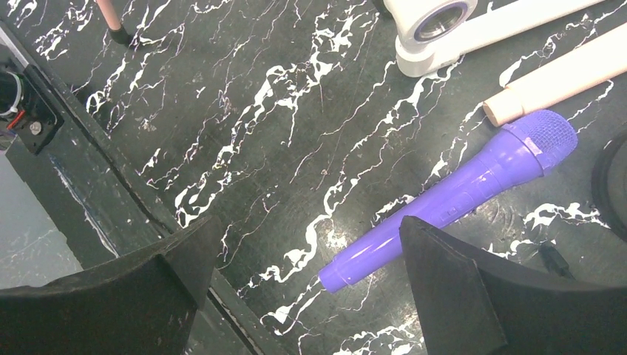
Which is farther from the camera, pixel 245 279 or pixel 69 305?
pixel 245 279

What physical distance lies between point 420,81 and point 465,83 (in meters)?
0.040

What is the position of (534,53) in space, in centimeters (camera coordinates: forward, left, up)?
(27.6, -19.1, 11.0)

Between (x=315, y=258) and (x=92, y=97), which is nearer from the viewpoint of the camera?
(x=315, y=258)

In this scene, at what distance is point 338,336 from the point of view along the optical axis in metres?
0.312

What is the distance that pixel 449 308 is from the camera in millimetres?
96

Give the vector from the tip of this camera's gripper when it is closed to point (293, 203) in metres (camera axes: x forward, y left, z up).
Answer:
(0.186, 0.020, -0.004)

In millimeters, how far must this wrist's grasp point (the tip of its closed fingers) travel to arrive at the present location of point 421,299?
58

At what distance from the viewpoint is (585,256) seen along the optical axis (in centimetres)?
25.5

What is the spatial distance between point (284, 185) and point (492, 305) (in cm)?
27.7

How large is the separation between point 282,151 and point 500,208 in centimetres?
21.4

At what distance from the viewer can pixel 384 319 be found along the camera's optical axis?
0.983 feet

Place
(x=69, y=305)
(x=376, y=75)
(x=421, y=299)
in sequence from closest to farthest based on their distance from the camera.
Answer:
(x=69, y=305) → (x=421, y=299) → (x=376, y=75)

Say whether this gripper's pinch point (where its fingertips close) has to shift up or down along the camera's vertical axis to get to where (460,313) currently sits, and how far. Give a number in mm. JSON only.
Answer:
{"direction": "down", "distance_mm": 18}

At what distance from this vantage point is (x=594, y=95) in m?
0.260

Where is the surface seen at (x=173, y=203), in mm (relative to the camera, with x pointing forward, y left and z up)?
(383, 168, -27)

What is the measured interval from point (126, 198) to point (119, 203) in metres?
0.012

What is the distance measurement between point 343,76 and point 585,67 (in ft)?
0.649

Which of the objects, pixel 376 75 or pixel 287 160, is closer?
pixel 376 75

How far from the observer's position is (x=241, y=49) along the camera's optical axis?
1.204ft

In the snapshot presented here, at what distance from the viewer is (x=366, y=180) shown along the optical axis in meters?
0.313

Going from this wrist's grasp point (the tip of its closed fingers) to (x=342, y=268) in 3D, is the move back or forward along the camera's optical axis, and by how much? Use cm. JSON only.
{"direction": "forward", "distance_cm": 13.7}

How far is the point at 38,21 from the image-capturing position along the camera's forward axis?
1.579ft

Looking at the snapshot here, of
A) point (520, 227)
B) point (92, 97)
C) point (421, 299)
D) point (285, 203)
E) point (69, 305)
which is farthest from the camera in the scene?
point (92, 97)

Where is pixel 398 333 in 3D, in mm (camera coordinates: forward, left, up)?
(295, -78, -141)

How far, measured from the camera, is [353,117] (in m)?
0.321

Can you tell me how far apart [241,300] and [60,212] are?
0.299m
